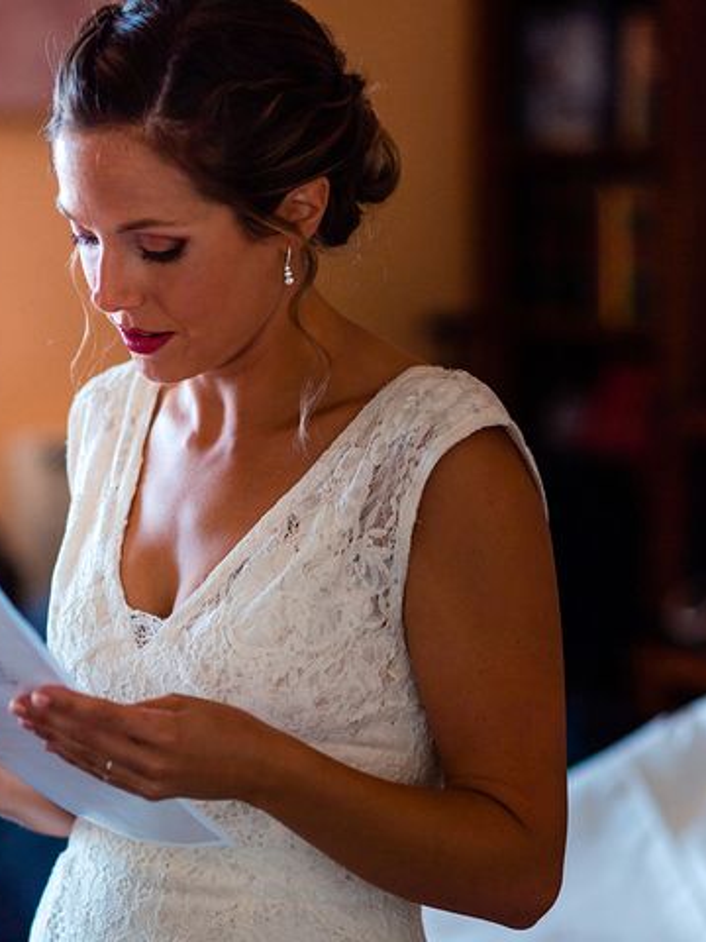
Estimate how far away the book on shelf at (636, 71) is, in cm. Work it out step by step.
Edges: (640, 8), (636, 150)
Physical span ≈ 27.6 cm
Apparent span = √((640 − 636)² + (150 − 8)²) = 142 px
Focal length ≈ 1820 px
Depth = focal length × physical span / apparent span = 1820 × 27.6 / 142 = 353.7 cm
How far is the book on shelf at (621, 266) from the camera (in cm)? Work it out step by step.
Edges: (624, 183), (624, 331)
Physical span ≈ 29.5 cm
Apparent span = 331 − 183 = 148 px
Depth = focal length × physical span / apparent span = 1820 × 29.5 / 148 = 362.8 cm
